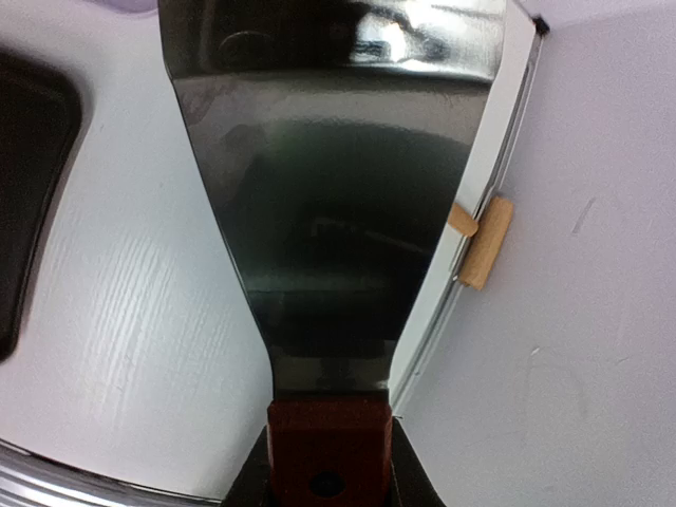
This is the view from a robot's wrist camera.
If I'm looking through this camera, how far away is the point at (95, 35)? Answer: 8.1 inches, roughly.
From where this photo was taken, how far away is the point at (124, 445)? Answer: Approximately 10.7 inches.
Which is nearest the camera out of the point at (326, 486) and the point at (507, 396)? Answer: Closer: the point at (326, 486)
